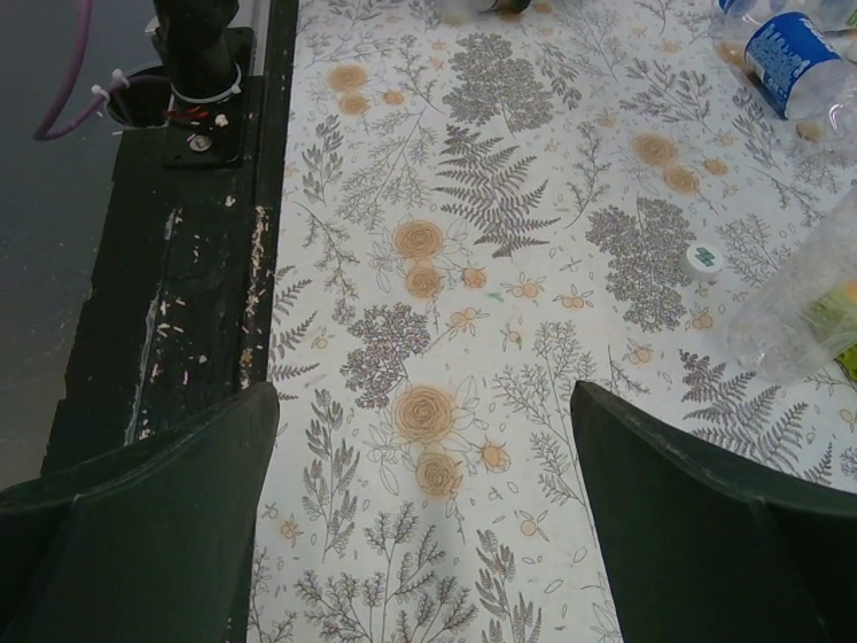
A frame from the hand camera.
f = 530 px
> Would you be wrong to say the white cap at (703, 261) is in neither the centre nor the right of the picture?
yes
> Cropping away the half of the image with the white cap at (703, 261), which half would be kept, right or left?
left
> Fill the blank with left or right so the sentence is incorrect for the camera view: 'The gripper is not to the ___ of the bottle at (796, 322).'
left
